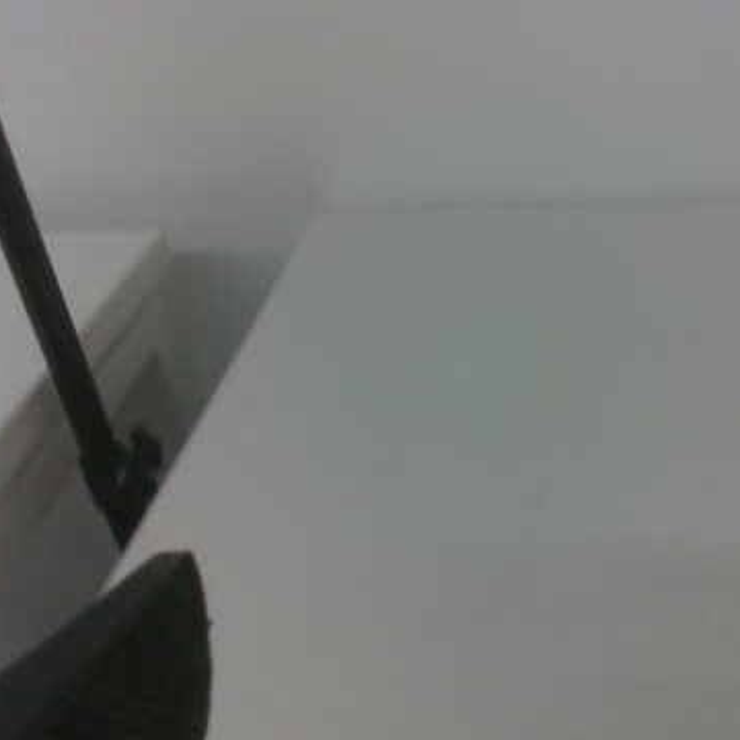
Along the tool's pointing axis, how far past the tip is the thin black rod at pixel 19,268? 13.6 inches.
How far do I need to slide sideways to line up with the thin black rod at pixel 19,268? Left 8.8 inches.
